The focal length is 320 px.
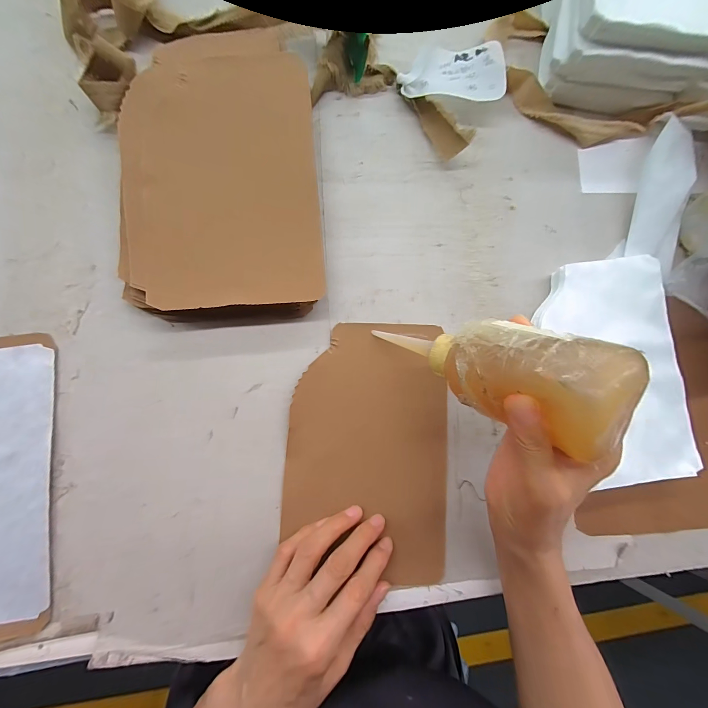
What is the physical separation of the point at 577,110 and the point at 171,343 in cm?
46.7

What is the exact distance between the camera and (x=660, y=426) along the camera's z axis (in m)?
0.288

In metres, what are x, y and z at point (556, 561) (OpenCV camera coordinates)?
(0.141, 0.145, 0.223)

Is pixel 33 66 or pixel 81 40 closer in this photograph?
pixel 81 40

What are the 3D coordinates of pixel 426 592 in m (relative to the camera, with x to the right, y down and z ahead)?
(0.061, 0.200, 0.268)

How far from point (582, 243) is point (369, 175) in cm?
22.4

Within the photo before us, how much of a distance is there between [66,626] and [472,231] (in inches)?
18.18

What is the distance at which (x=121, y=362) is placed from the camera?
10.44 inches

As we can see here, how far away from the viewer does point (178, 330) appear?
274 mm

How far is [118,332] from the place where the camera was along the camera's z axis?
0.267m

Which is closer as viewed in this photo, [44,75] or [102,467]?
[102,467]

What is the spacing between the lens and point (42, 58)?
284 millimetres

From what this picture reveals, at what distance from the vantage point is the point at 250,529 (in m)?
0.260

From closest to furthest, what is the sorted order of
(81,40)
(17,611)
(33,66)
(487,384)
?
(487,384) → (17,611) → (81,40) → (33,66)

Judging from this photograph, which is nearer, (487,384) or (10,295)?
(487,384)

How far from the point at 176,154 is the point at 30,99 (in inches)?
5.69

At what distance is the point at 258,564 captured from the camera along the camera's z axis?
0.842 feet

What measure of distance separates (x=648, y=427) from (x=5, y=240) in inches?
22.68

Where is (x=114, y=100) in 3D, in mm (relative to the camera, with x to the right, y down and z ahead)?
(-202, -213, 269)

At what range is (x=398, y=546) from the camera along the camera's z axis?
0.267 metres

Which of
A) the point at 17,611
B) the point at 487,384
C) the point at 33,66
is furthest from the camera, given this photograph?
the point at 33,66

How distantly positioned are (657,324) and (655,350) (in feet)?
0.089

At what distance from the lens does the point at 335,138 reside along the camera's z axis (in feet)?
1.006
